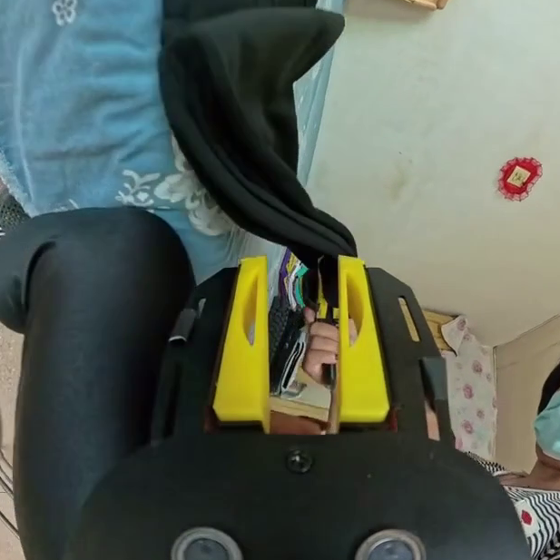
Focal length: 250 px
Seen from the camera, the spot at (x=484, y=353) lies further off than the spot at (x=368, y=99) by about 1.2 m.
Looking through the camera, the spot at (x=477, y=70) is about 0.6 m away.
The spot at (x=500, y=425) has a depth from the camera of 1.7 m.
Taking depth into account, the spot at (x=484, y=353) and the spot at (x=492, y=277) are 1.1 m apart.
The spot at (x=509, y=148) is at a depth of 0.8 m.
